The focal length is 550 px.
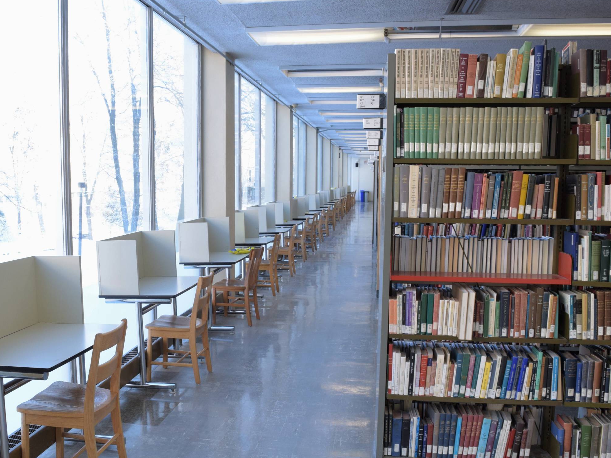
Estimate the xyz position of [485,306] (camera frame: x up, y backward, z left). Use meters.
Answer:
(-0.40, -2.87, -0.93)

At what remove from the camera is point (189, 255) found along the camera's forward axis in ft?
19.2

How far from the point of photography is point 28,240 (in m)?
3.39

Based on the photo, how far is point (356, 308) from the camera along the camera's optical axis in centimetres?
662

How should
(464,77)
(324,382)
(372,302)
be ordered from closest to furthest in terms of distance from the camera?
1. (464,77)
2. (324,382)
3. (372,302)

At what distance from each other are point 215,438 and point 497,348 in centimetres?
173

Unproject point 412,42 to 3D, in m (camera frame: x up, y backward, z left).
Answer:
(2.02, -5.98, -1.15)

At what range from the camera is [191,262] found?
561 centimetres

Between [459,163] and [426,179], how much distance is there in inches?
7.7

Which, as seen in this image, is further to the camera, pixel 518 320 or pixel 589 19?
pixel 589 19

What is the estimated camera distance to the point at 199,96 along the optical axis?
22.4ft

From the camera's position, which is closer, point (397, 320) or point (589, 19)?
point (397, 320)

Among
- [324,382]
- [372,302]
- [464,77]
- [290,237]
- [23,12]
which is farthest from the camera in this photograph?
[290,237]

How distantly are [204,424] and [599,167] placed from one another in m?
2.99

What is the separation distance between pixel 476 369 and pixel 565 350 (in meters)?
0.70

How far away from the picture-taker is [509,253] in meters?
2.95

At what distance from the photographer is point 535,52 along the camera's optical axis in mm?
2742

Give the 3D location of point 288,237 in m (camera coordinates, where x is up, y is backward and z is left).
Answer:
(-0.14, -8.78, 0.28)

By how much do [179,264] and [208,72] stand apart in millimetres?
2645

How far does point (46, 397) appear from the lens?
2.75m

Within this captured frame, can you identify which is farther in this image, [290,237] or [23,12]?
[290,237]

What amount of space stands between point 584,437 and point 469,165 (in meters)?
1.54

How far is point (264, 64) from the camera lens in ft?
25.0
